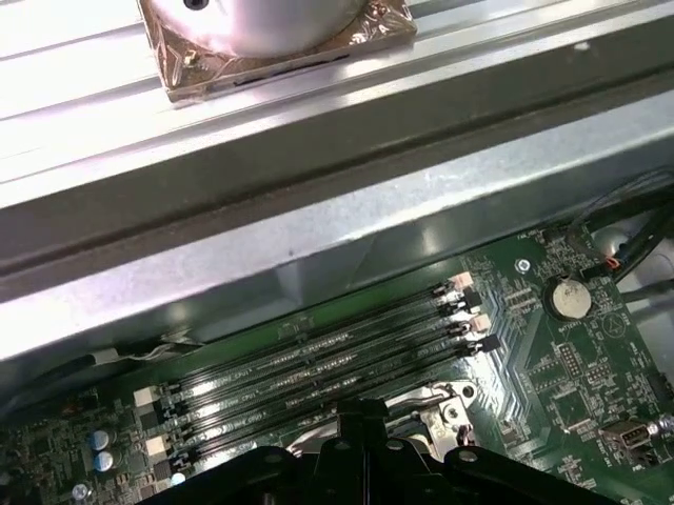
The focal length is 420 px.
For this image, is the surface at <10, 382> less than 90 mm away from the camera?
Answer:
No
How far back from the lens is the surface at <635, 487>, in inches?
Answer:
Approximately 7.7 in.
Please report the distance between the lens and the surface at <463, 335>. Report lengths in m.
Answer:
Approximately 0.201 m.
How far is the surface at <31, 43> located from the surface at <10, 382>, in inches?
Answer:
About 9.0 in.
